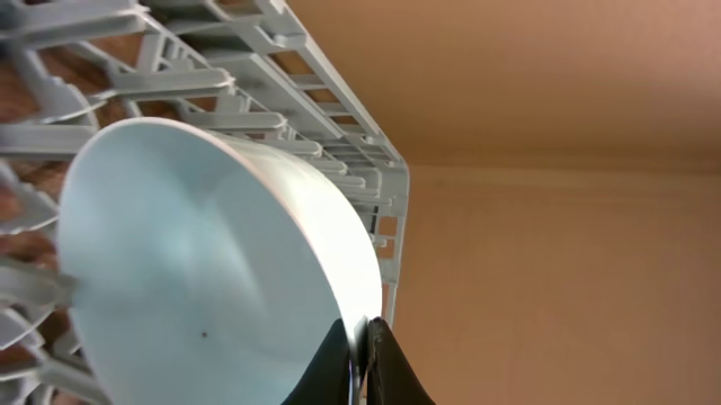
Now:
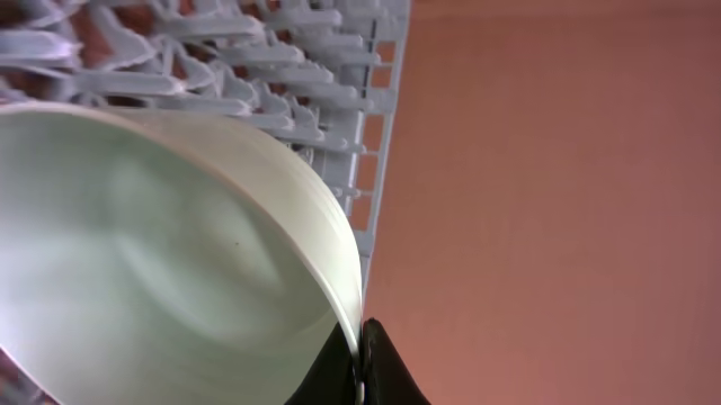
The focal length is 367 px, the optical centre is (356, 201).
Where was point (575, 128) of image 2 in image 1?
[564, 290]
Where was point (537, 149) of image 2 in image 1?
[531, 308]
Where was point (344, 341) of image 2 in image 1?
on the gripper
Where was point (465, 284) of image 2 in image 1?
out of view
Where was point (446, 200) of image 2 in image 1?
[448, 355]
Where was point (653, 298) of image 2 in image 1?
out of view
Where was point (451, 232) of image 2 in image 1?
[454, 389]
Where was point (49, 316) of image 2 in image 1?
out of view
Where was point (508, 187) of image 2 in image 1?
[507, 344]
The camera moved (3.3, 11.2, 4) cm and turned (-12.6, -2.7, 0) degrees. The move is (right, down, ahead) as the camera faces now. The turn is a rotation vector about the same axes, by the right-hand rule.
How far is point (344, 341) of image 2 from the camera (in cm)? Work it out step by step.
Match in image 1: it moves with the camera, so can't triangulate
Estimated depth: about 7.7 cm
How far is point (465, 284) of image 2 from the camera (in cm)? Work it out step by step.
Match in image 1: out of view, so can't triangulate
Estimated depth: about 54.1 cm
